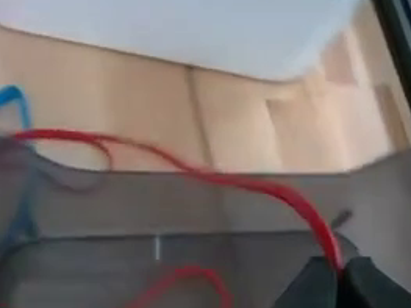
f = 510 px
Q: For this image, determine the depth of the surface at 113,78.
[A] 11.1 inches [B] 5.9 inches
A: [A]
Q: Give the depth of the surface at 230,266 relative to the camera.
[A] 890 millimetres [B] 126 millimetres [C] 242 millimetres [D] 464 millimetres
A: [C]
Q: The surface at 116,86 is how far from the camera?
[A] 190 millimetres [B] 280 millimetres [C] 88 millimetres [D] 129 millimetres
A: [B]
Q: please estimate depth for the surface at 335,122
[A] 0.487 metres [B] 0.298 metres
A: [B]
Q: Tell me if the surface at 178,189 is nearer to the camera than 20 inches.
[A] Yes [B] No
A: [A]
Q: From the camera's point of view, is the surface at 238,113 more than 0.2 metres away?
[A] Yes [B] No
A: [A]
